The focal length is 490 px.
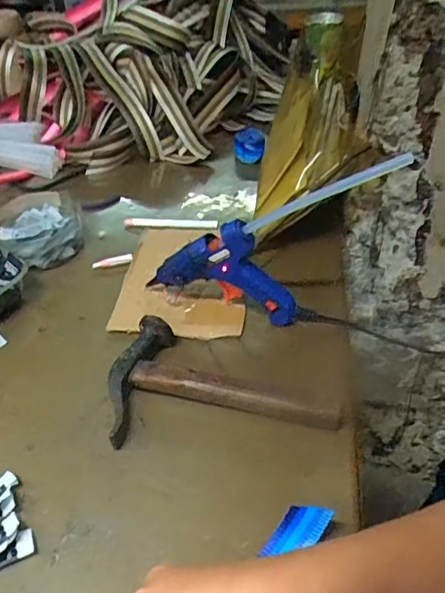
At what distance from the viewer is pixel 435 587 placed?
0.874ft

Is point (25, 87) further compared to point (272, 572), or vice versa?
point (25, 87)

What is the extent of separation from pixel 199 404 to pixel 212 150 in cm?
43.0

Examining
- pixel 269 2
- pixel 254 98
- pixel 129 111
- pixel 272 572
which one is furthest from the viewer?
pixel 269 2

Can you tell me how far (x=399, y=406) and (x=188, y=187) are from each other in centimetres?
42.0

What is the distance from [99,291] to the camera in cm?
51.3

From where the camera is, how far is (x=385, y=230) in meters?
0.55

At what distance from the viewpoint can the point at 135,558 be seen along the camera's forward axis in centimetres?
30.3

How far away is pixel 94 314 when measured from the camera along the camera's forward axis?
488 millimetres

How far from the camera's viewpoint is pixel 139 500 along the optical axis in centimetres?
33.5

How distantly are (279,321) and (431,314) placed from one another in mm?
207

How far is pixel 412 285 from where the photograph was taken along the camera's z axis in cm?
54.1

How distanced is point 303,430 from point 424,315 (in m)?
0.26

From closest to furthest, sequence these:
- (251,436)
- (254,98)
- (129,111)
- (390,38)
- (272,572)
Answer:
1. (272,572)
2. (251,436)
3. (390,38)
4. (129,111)
5. (254,98)

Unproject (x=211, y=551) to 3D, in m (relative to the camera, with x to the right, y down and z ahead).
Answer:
(-0.007, 0.168, 0.307)

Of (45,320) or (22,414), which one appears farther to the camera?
(45,320)

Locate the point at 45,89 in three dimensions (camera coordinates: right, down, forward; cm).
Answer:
(-26.1, -29.9, 74.9)

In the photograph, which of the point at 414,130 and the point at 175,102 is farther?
the point at 175,102

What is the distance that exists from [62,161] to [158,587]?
618 millimetres

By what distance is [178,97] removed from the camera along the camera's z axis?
0.75 metres

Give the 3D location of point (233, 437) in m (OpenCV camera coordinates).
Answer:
(0.008, 0.111, 0.376)

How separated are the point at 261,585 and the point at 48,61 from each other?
776 mm

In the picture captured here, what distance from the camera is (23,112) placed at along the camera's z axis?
74.5 centimetres
